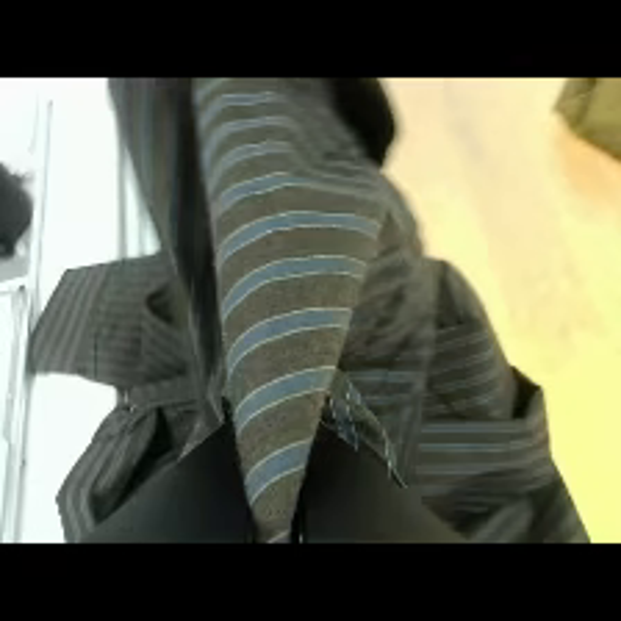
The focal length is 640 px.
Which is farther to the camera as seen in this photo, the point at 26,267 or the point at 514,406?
the point at 26,267

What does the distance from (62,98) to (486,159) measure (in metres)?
0.497

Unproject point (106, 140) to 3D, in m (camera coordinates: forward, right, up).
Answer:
(0.695, -0.177, 0.222)

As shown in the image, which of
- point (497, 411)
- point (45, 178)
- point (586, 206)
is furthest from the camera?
point (45, 178)

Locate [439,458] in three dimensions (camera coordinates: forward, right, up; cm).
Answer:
(36.2, 9.7, -6.6)

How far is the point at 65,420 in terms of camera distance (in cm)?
53.0

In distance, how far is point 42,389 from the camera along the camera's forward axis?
1.814ft

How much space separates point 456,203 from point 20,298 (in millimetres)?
411

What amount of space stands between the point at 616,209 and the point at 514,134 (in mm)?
114

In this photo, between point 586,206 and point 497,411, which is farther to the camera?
point 586,206

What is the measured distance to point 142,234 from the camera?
0.610 meters

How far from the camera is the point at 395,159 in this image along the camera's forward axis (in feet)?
1.885

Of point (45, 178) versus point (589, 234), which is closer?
point (589, 234)

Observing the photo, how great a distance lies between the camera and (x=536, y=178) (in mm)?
523

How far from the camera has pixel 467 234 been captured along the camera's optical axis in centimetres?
51.5

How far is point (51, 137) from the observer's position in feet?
2.373

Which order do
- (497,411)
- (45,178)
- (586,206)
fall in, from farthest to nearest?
1. (45,178)
2. (586,206)
3. (497,411)

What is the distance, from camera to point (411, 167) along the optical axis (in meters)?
0.565

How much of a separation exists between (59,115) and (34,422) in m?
0.392

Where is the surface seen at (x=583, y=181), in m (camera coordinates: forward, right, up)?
(0.509, 0.251, 0.129)

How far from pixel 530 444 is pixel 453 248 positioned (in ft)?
0.672

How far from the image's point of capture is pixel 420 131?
1.912 ft

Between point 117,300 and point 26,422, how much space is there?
0.438 ft
